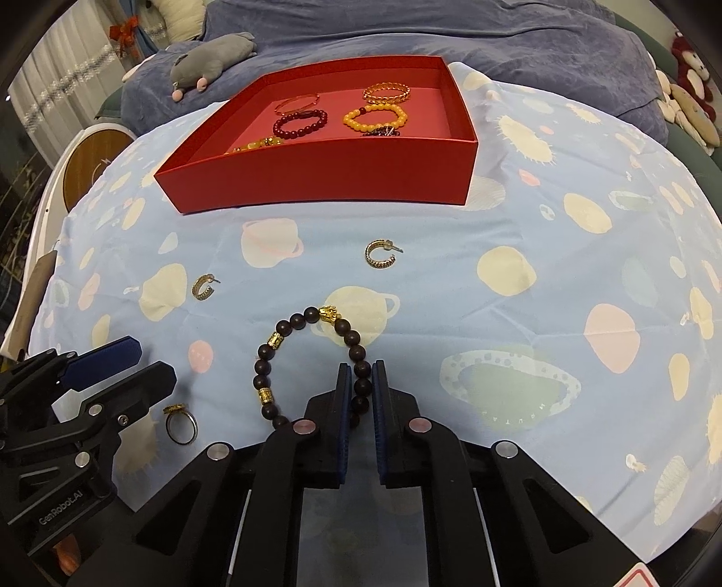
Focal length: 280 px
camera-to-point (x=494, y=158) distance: 7.2 in
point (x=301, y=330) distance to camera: 5.6 in
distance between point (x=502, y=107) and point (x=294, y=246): 10.0 in
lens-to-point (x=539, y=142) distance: 7.9 in
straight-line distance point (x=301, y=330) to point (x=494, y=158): 7.6 in
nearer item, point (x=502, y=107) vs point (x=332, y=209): Point (x=332, y=209)
